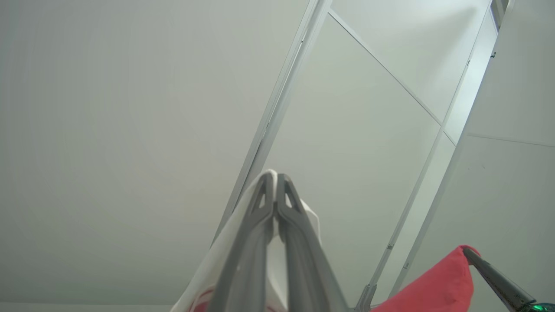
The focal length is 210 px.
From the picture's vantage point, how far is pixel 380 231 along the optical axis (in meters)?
1.148

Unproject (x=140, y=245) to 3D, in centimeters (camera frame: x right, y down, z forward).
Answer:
(-38.4, 22.5, 58.9)

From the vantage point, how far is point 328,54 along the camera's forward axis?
0.706m

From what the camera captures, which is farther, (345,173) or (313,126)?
(345,173)

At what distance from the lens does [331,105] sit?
2.545 ft

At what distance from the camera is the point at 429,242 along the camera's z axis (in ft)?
3.057

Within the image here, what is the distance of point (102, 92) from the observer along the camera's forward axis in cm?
46.6

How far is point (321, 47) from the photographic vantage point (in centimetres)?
68.6

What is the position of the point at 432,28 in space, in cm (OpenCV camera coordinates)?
(68.7, -60.8, 90.3)

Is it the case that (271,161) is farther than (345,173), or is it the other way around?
(345,173)

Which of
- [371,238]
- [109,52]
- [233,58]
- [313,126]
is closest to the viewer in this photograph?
[109,52]

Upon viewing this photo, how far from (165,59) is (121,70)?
3.99 inches

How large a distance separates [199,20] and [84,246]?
63.9cm

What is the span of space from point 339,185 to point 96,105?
83.7 cm

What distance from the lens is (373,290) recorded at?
125.8 centimetres

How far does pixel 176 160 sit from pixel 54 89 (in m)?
0.290

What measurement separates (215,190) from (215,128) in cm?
19.4

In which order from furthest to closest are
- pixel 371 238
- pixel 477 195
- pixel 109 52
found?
pixel 371 238
pixel 477 195
pixel 109 52

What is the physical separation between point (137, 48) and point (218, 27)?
200mm

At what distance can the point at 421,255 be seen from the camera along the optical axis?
0.930 m

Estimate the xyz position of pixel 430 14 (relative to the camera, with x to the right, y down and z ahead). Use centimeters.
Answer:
(65.7, -65.2, 87.5)

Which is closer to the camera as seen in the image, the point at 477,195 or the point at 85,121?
the point at 85,121

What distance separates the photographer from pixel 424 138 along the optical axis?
3.583 feet
